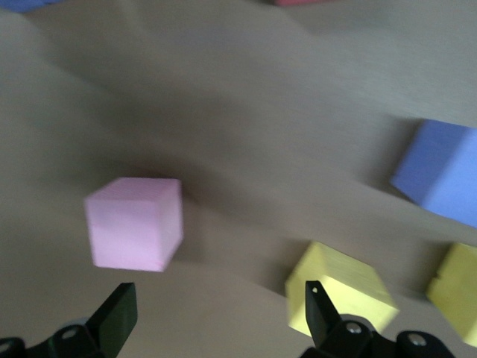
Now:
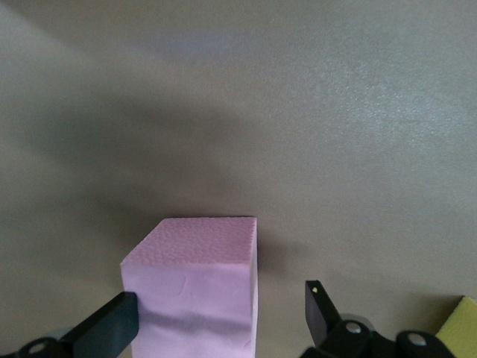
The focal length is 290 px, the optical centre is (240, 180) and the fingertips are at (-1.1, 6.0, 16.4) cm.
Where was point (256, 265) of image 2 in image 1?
[176, 204]
